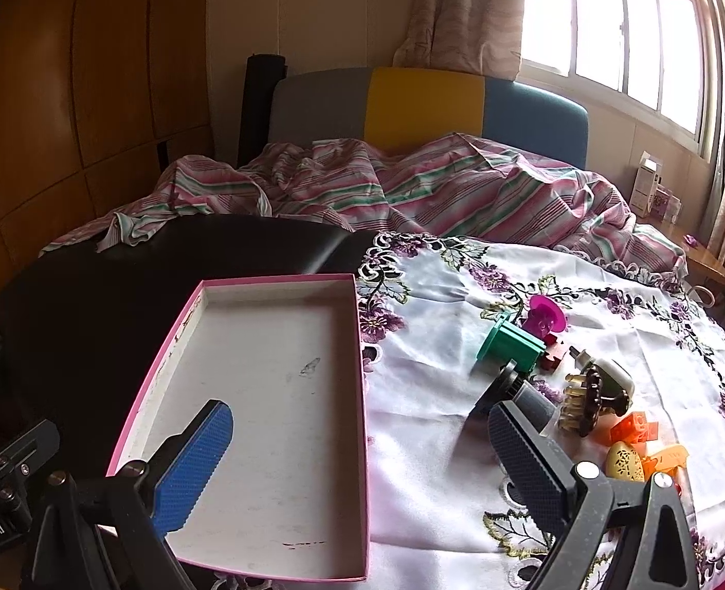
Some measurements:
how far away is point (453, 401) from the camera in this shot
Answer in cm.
25.8
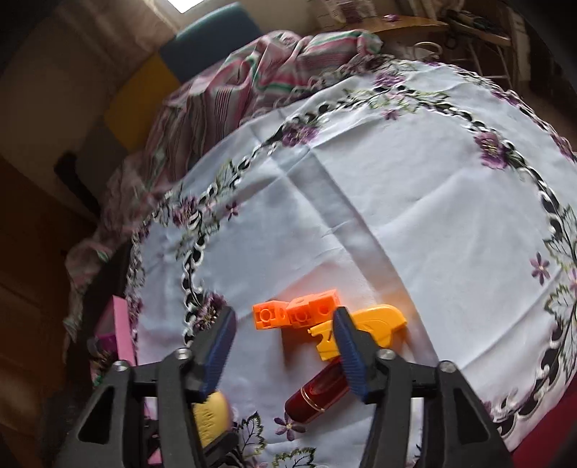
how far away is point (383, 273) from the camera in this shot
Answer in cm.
16.6
